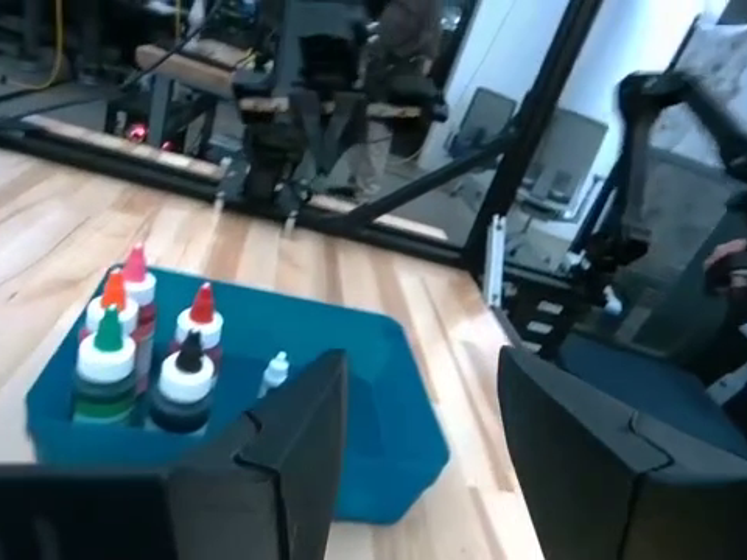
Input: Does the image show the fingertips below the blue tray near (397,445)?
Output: No.
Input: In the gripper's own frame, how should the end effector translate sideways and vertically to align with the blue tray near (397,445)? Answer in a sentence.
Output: To line the gripper up with the blue tray near (397,445) in its own frame, it should move 2 millimetres right and 205 millimetres down.
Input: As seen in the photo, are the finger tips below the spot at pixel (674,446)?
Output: No.
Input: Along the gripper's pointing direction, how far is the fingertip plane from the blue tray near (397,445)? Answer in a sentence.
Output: The approach-axis offset between the TCP and the blue tray near (397,445) is 241 millimetres.
